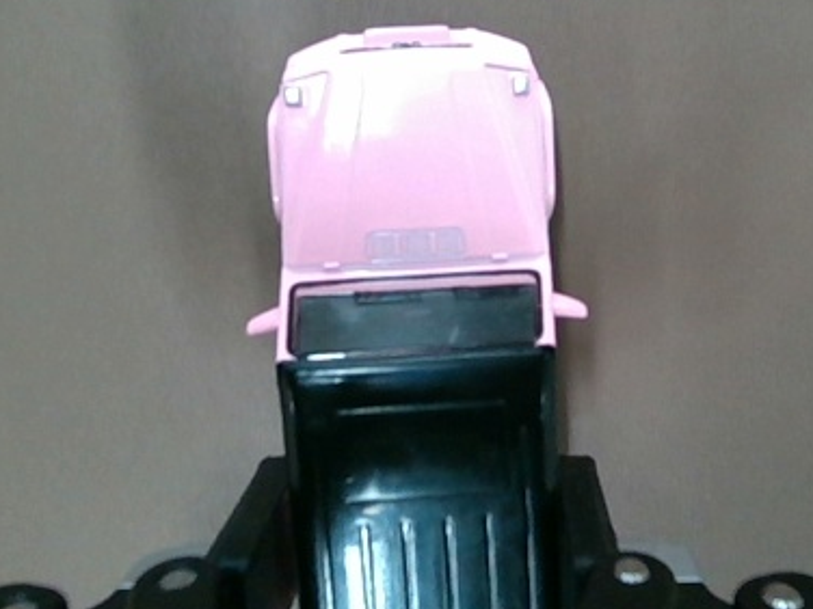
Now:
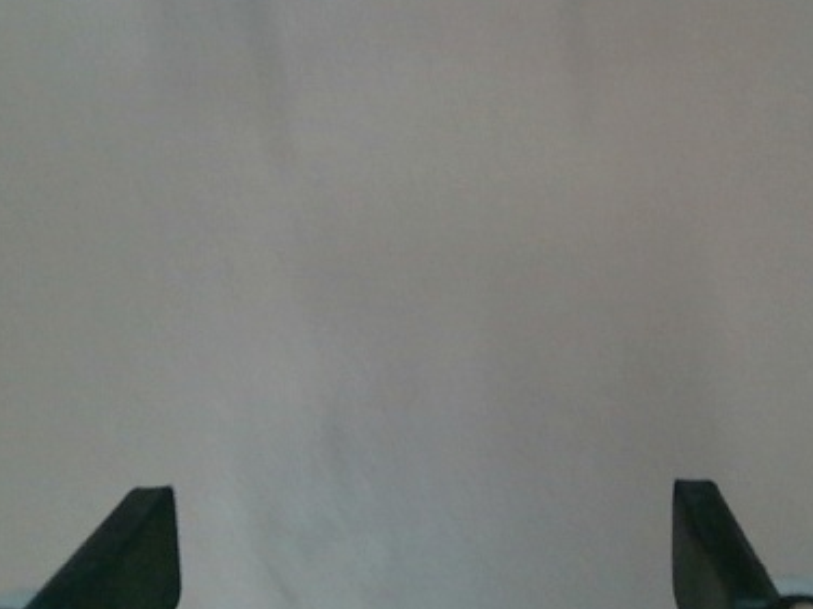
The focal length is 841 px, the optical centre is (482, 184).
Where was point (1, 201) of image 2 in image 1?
out of view
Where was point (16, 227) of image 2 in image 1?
out of view
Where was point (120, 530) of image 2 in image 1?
on the gripper
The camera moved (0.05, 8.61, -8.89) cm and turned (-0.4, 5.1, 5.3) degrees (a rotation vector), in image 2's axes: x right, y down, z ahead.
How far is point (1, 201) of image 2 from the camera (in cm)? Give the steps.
Same point in image 1: out of view, so can't triangulate
Estimated depth: about 25.2 cm
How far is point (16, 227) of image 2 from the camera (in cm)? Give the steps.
Same point in image 1: out of view, so can't triangulate
Estimated depth: about 25.4 cm
